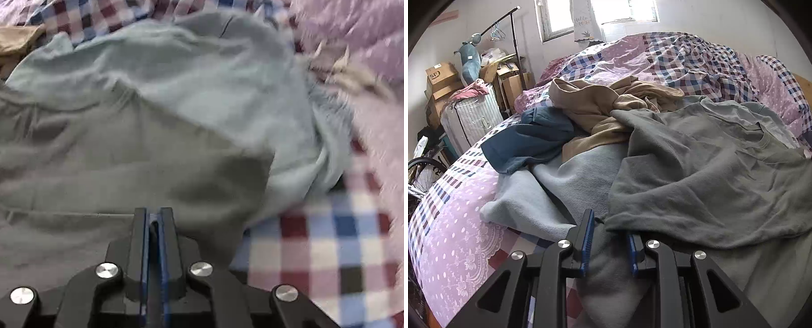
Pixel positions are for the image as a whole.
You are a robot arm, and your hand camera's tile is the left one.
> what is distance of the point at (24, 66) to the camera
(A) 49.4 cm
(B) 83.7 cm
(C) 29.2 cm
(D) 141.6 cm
(C)
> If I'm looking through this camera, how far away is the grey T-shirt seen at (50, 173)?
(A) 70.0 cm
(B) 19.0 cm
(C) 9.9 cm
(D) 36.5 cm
(B)
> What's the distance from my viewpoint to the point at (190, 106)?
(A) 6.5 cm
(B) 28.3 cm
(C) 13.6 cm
(B)
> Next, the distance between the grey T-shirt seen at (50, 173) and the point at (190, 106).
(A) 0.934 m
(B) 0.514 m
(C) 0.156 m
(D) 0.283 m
(C)
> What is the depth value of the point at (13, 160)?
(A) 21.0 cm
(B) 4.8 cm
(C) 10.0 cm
(A)
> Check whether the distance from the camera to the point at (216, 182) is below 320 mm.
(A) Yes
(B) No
(A)
